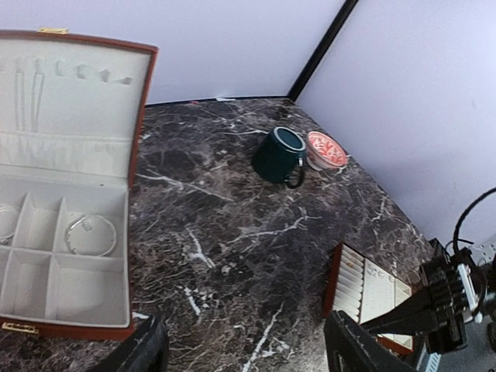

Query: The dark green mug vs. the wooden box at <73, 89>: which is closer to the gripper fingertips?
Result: The wooden box.
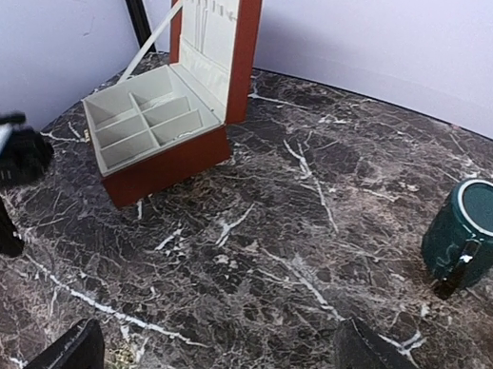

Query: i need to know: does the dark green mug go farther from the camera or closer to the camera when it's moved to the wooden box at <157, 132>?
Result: Farther.
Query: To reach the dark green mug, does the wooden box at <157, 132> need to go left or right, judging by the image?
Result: Right.
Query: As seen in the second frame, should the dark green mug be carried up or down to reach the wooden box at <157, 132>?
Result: Up.
